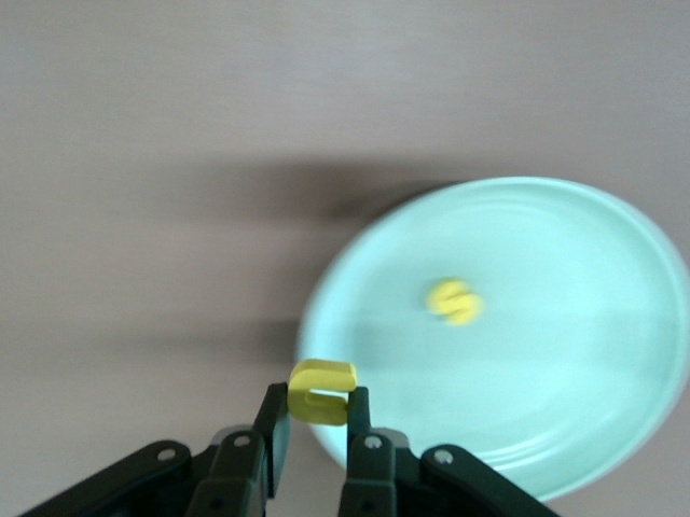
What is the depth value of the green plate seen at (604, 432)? About 0.237 meters.
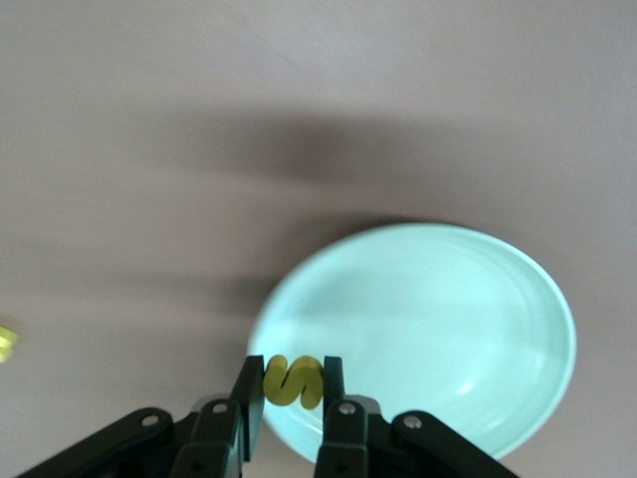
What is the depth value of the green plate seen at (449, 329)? About 0.252 meters.
